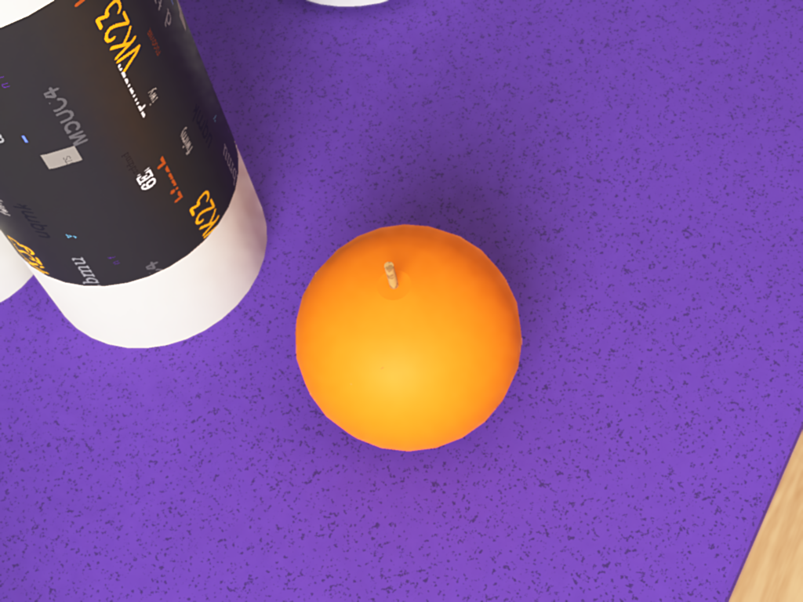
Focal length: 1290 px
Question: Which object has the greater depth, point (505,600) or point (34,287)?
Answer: Point (34,287).

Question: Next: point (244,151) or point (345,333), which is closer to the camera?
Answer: Point (345,333).

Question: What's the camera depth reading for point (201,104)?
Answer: 36.2 cm.

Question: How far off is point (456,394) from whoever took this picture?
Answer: 34.7 cm.

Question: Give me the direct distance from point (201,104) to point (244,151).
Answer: 9.1 cm.

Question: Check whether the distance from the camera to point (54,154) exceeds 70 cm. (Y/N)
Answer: N.

